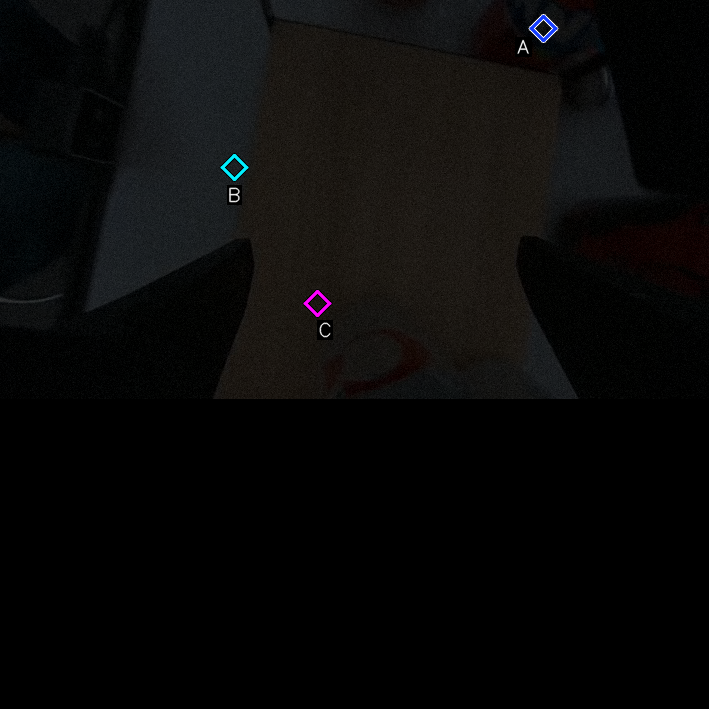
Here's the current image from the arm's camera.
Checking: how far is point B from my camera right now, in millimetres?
268
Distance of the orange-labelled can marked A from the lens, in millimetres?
202
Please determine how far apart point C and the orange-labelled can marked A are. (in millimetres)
208
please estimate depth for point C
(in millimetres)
223
